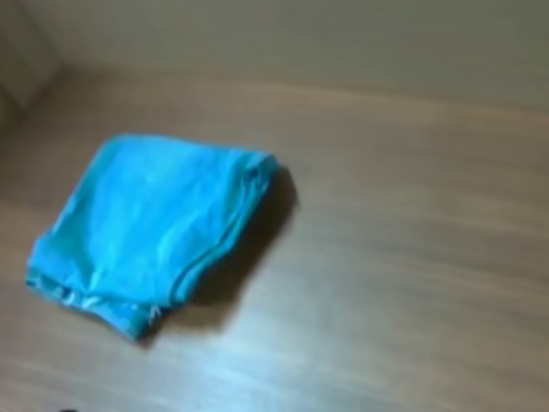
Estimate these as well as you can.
Point x=437, y=219 is how far from point x=482, y=196, in centimeters? Just the number.
5.4
Identify the one closer to the camera: point x=449, y=409 or point x=482, y=196.
point x=449, y=409
Given point x=8, y=167 and point x=437, y=219, return the one farther from the camera.
point x=8, y=167
Compared with point x=277, y=393, is point x=526, y=105 closer to the camera? (Y/N)
N.
Camera-to-point x=66, y=126 range, in centimeters? Just the number.
100.5
